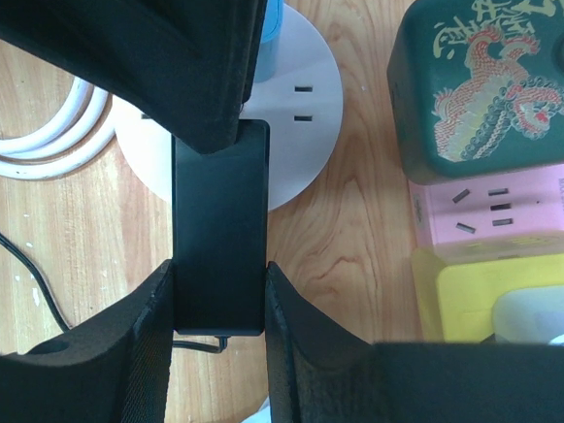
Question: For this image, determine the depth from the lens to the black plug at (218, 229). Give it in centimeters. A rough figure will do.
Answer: 13 centimeters.

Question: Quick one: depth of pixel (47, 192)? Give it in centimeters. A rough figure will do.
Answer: 20 centimeters.

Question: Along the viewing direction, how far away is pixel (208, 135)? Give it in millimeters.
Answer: 112 millimeters.

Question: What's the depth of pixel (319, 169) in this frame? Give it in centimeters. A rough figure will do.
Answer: 18 centimeters.

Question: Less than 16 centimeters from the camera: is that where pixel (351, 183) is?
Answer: No.

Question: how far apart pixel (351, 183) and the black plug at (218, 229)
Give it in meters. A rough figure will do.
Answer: 0.10 meters.

